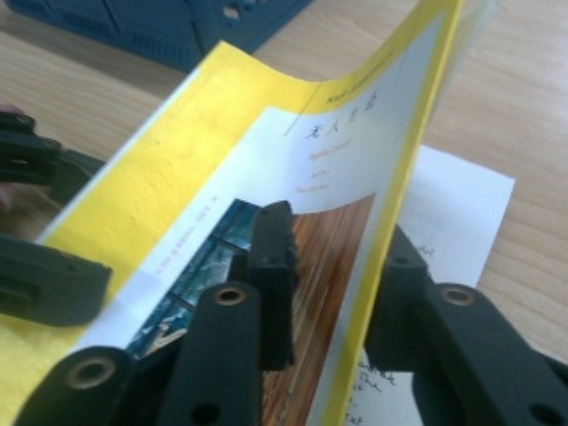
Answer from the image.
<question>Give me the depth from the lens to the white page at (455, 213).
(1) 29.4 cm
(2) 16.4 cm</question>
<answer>(2) 16.4 cm</answer>
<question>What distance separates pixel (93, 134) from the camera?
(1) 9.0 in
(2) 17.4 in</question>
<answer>(1) 9.0 in</answer>
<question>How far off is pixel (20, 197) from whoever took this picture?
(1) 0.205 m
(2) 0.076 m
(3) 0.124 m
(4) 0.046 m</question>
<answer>(1) 0.205 m</answer>
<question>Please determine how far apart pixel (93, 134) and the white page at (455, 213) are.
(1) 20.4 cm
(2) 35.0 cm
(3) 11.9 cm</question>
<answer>(1) 20.4 cm</answer>
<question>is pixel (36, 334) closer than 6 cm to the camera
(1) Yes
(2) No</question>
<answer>(2) No</answer>
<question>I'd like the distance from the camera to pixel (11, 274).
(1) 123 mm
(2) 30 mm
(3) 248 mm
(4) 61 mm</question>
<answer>(1) 123 mm</answer>
